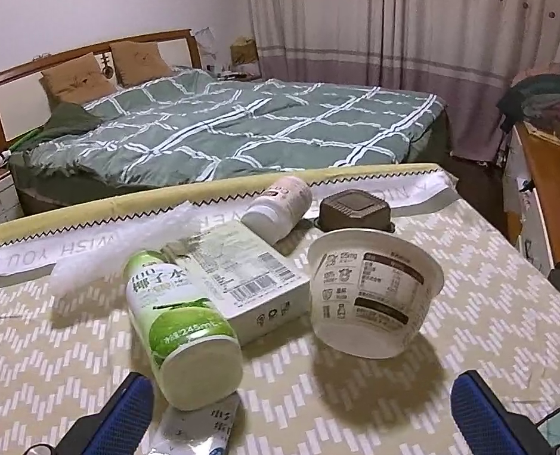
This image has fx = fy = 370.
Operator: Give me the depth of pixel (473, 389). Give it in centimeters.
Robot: 8.7 cm
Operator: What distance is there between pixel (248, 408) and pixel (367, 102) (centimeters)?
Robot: 184.0 cm
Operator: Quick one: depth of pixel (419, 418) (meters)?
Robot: 0.192 m
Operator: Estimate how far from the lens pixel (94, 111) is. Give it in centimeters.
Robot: 184.2 cm
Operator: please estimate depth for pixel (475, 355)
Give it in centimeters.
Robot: 23.1 cm
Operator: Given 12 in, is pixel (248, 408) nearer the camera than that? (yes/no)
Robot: Yes
